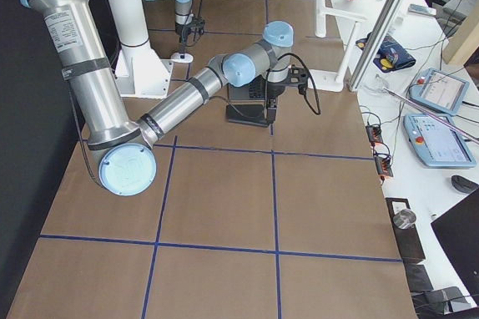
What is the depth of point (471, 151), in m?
1.34
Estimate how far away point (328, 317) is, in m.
0.90
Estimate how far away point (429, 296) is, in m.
1.01
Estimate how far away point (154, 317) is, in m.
0.90
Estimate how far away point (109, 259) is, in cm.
99.4
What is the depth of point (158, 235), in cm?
103.9
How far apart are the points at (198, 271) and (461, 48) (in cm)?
178.9
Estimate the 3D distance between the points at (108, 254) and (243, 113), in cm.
78.3
